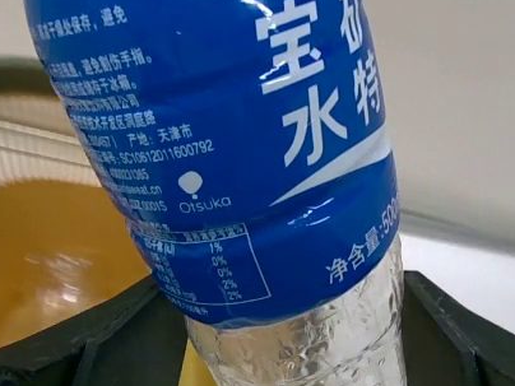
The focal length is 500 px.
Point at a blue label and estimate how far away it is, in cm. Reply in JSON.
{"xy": [210, 65], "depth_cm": 7.9}
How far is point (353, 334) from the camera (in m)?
0.12
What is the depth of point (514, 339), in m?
0.09
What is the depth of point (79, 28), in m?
0.08
